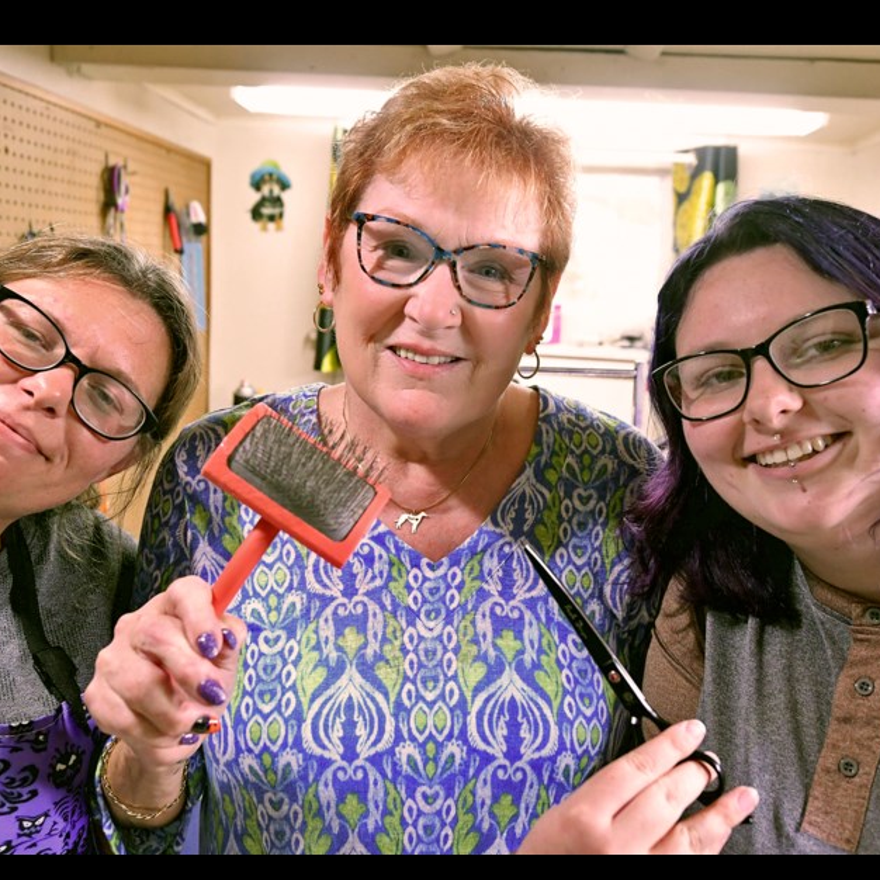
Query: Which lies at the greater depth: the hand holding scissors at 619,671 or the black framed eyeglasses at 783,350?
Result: hand holding scissors
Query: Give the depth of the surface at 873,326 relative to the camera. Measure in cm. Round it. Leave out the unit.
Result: 56
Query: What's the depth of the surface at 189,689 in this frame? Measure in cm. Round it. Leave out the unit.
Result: 51
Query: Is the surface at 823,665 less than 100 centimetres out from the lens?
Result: Yes
